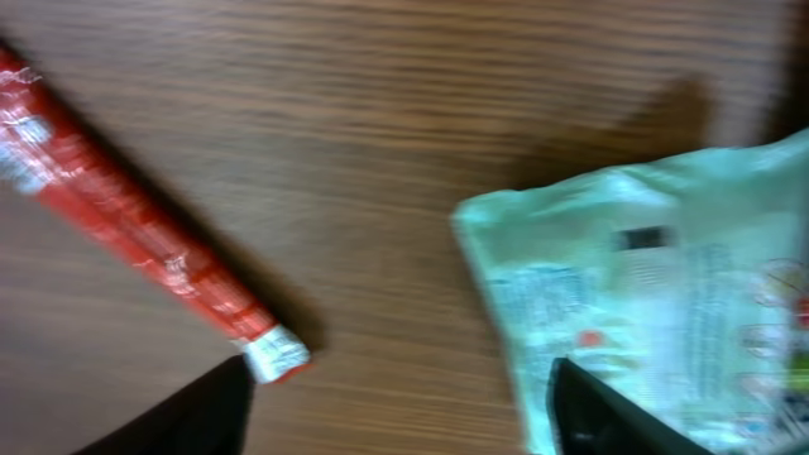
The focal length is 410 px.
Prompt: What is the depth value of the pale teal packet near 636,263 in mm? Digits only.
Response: 112

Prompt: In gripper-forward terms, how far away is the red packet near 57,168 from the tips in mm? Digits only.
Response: 47

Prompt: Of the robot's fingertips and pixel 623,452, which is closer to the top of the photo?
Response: the robot's fingertips

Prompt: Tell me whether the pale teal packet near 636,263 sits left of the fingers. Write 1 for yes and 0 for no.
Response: 0

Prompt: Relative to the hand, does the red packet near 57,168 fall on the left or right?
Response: left

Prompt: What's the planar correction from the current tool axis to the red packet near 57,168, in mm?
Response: left by 104, up by 36

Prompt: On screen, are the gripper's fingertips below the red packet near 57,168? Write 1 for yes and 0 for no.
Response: 1

